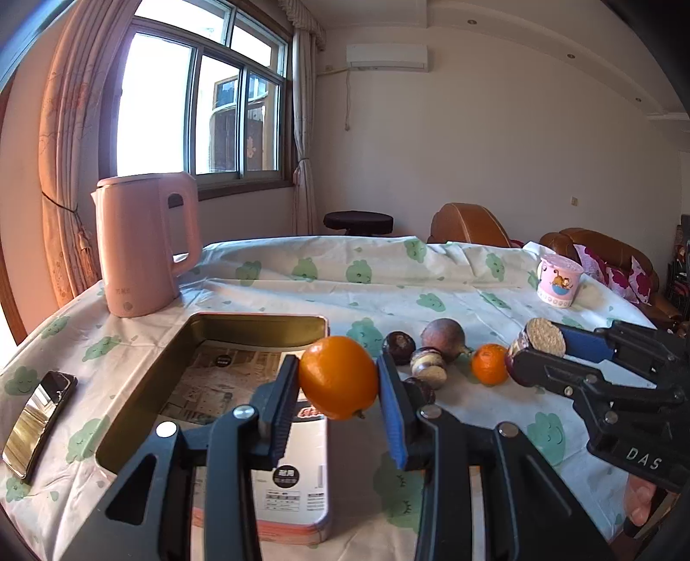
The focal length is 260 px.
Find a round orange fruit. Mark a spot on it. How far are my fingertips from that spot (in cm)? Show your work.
Where the fingertips would meet: pixel (336, 364), depth ≈ 13.1 cm
Round orange fruit: pixel (339, 378), depth ≈ 10.3 cm
Forward = object depth - fingertip depth = 10.3 - 13.1 = -2.8 cm
Right of the fingertips ≈ 0.1 cm
Down from the fingertips ≈ -0.1 cm
Distance = √(forward² + right² + down²) = √((-2.8)² + 0.1² + (-0.1)²) = 2.8 cm
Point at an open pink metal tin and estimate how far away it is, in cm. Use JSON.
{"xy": [259, 322], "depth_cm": 26.4}
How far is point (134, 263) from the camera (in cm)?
30.6
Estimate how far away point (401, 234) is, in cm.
252.3
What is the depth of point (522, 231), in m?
2.15
